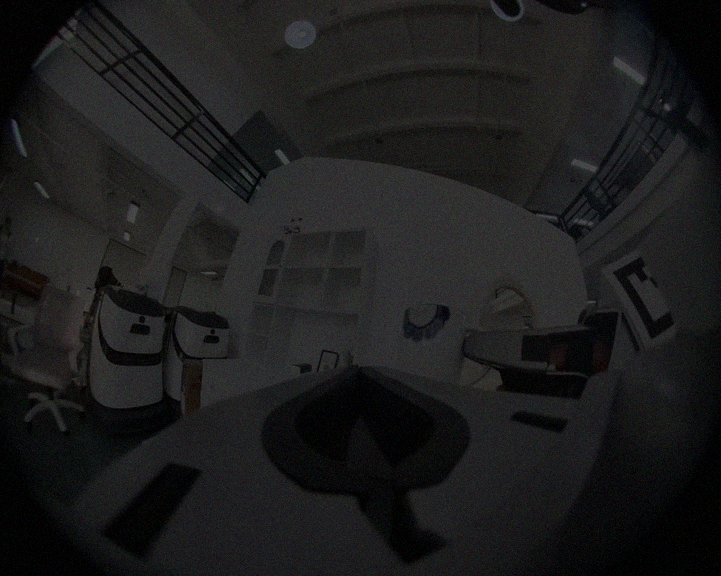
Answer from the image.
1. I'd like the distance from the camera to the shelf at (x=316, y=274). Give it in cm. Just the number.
145
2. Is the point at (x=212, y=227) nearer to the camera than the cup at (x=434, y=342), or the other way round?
cup at (x=434, y=342)
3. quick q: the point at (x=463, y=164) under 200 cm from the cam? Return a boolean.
false
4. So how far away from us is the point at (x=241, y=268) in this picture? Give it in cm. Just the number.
194
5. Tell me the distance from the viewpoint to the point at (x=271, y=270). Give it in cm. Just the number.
140
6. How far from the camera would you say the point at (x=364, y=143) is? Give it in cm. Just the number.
416
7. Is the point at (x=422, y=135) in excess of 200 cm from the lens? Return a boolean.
true
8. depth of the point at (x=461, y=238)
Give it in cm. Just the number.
129
